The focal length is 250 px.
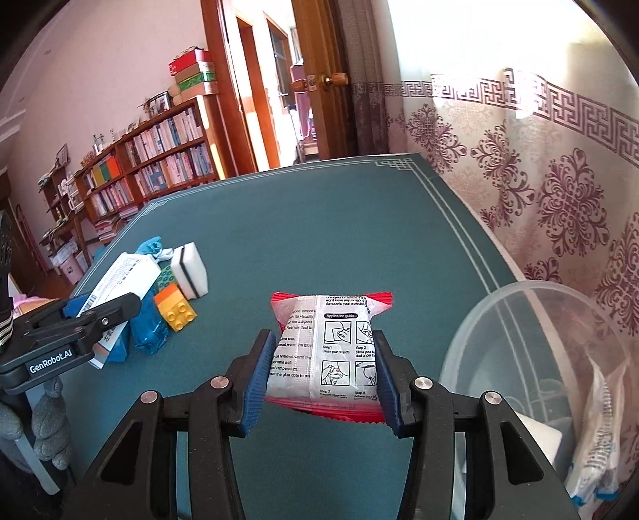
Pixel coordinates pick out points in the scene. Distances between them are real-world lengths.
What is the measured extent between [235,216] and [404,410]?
402 millimetres

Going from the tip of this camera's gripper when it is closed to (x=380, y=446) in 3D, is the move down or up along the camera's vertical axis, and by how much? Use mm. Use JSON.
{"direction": "down", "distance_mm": 81}

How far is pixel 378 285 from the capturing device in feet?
0.79

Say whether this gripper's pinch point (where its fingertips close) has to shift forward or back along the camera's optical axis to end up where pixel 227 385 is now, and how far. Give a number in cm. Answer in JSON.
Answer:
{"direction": "back", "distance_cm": 5.4}

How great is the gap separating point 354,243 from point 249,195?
278 mm

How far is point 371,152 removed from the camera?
0.96m

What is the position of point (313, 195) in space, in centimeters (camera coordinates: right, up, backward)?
(-1.0, 13.0, -41.1)

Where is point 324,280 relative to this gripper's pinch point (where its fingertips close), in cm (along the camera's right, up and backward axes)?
(0.4, 2.7, -12.8)

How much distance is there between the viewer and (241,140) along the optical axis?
1389 mm

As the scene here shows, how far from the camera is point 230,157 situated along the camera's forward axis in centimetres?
143.2

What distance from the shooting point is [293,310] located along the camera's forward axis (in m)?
0.12

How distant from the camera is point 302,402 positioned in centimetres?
9.4

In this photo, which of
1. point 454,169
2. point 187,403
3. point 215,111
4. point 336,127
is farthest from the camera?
point 215,111

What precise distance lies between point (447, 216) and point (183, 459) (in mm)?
410

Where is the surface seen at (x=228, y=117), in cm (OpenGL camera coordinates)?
(-58.3, 98.0, -127.9)

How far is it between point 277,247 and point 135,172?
1.82 metres

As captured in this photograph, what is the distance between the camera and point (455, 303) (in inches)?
8.08

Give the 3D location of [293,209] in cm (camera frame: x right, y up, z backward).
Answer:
(-4.2, 9.9, -38.6)

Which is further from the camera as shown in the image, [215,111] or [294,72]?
[294,72]

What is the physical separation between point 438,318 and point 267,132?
97.29 inches

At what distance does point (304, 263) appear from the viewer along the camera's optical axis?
0.929 feet

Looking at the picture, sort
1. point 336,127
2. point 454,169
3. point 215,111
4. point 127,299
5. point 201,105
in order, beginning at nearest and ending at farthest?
point 127,299 → point 454,169 → point 336,127 → point 201,105 → point 215,111

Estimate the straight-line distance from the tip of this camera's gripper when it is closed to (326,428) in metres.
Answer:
0.08

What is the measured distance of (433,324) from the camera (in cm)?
19.5

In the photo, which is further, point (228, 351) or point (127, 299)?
point (228, 351)

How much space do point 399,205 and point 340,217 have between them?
0.303 feet
